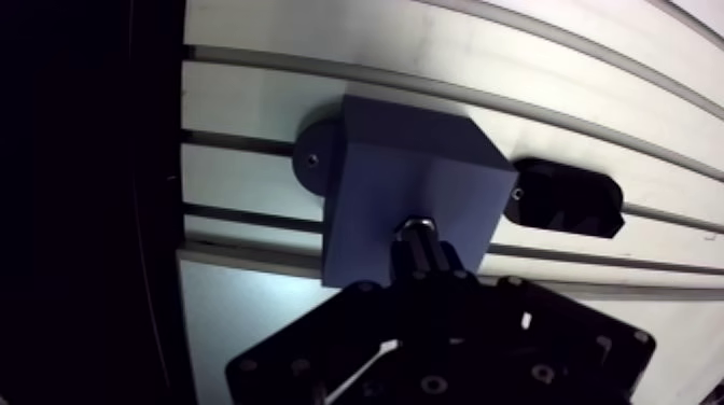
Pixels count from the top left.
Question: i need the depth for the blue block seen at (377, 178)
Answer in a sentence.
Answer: The depth of the blue block seen at (377, 178) is 166 mm.

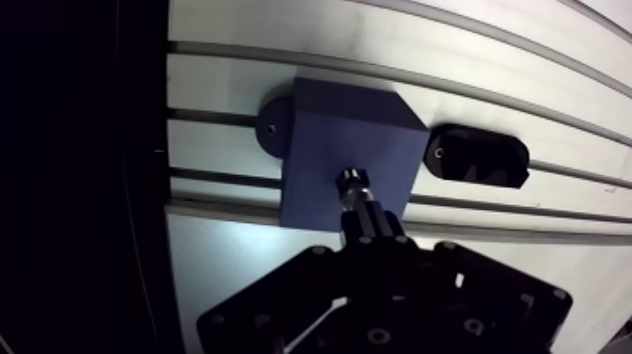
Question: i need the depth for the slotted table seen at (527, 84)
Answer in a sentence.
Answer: The depth of the slotted table seen at (527, 84) is 242 mm.

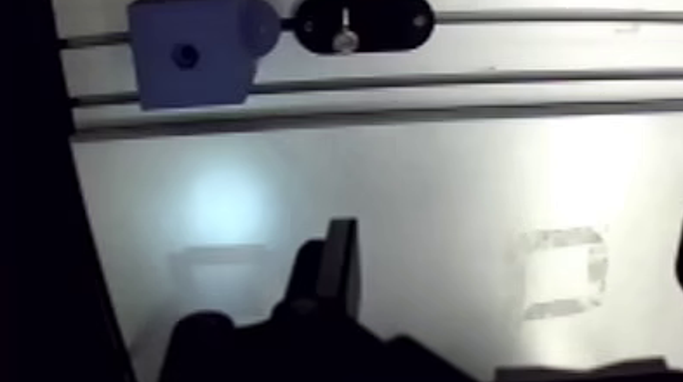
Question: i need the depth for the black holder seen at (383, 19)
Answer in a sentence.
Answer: The depth of the black holder seen at (383, 19) is 480 mm.

